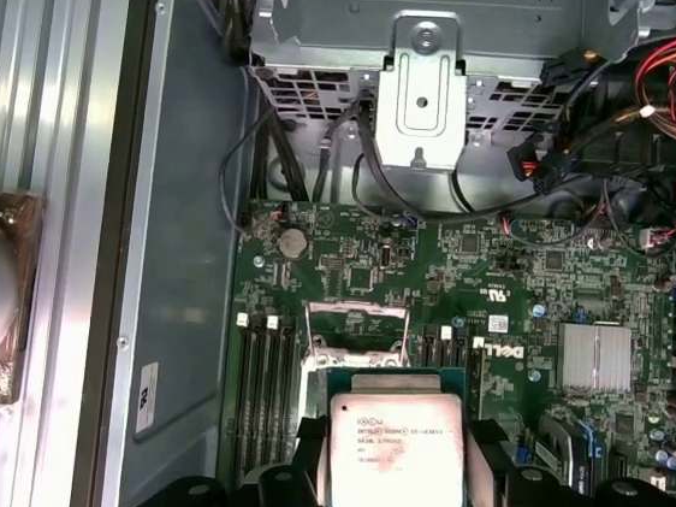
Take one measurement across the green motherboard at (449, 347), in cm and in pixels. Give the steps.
True size ≈ 30.1 cm
Edge pixels: (230, 342), (672, 353)
Size in pixels = √((672 - 230)² + (353 - 342)²) = 442 px
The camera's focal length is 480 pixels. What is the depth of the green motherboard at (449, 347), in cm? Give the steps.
Distance from the camera = focal length · true size / size in pixels = 480 · 30.1 / 442 = 32.7 cm
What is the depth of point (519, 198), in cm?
34.6
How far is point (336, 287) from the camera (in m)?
0.33
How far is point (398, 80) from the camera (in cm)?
25.8
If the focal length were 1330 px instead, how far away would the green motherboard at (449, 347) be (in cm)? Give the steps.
Distance from the camera = focal length · true size / size in pixels = 1330 · 30.1 / 442 = 90.6 cm
